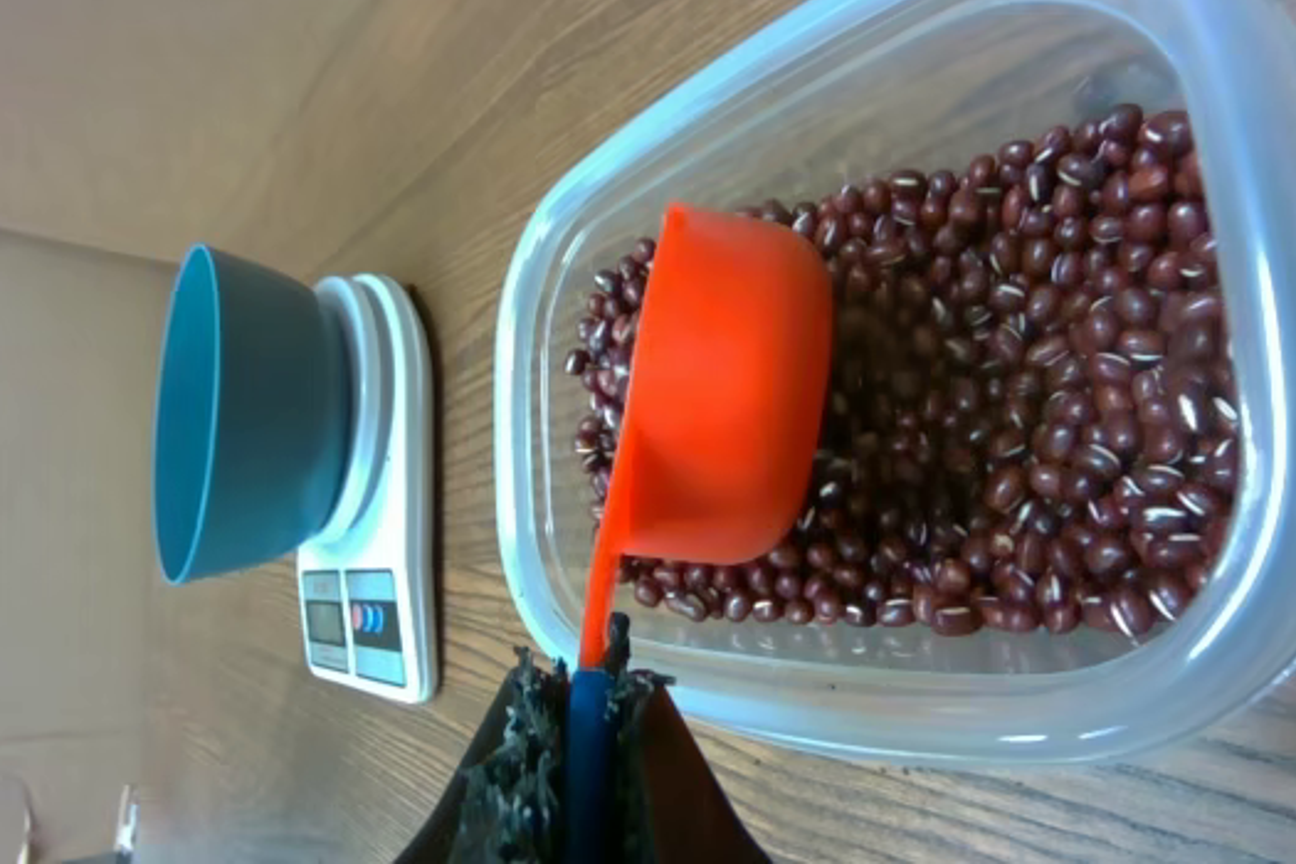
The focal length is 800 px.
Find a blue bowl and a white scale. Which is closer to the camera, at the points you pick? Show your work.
Blue bowl: pixel (255, 378), depth ~ 33.8 cm
White scale: pixel (364, 564), depth ~ 40.1 cm
Compare the depths: 33.8 < 40.1
Closer to the camera: blue bowl
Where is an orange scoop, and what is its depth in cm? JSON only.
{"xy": [726, 386], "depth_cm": 12.0}
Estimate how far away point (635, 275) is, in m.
0.194
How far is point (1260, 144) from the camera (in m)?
0.082
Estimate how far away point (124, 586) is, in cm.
106.1
